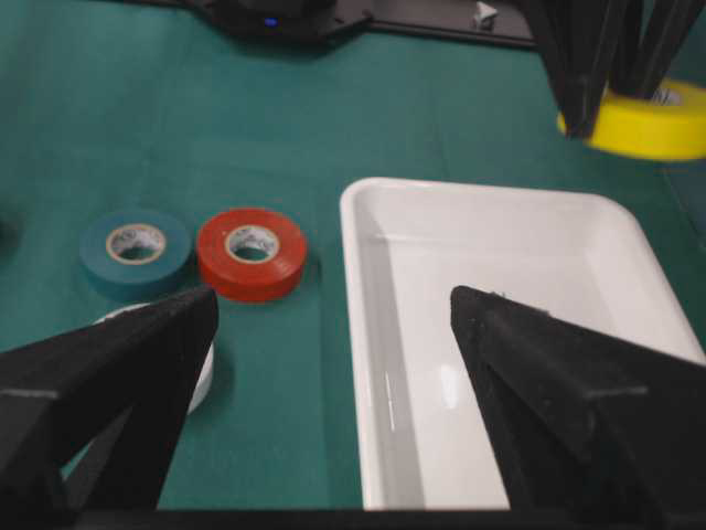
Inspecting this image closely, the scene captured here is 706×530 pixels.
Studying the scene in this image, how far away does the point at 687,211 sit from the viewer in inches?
23.72

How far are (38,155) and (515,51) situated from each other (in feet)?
1.609

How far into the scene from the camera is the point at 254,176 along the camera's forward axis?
0.547 meters

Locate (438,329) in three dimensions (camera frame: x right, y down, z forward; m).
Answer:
(0.059, 0.036, 0.473)

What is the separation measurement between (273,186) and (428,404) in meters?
0.212

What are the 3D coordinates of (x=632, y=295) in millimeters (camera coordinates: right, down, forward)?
(197, 14, 498)

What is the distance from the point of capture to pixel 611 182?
0.622 metres

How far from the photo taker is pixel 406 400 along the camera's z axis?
430 mm

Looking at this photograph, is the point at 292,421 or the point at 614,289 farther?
the point at 614,289

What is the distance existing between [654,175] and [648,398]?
613 millimetres

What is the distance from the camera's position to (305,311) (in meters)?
0.465

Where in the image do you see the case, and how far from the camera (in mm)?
[441,248], 526 mm

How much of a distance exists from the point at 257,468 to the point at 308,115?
1.092 ft

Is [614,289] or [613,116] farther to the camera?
[614,289]

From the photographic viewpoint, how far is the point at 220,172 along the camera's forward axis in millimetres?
543

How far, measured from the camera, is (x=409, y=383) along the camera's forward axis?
43.9cm

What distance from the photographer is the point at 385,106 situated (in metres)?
0.644

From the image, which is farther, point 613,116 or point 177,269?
point 177,269
